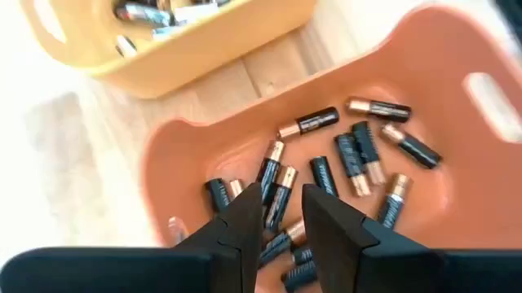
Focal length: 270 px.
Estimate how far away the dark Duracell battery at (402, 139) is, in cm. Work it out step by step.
Real span ≈ 4.8 cm
Edges: (383, 126), (437, 164)
Span in pixels = √((437 - 383)² + (164 - 126)²) = 66 px
Distance from the camera = focal length · real span / span in pixels = 270 · 4.8 / 66 = 19.6 cm
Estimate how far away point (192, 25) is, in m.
0.142
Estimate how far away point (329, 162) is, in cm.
20.6
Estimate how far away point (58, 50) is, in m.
0.152
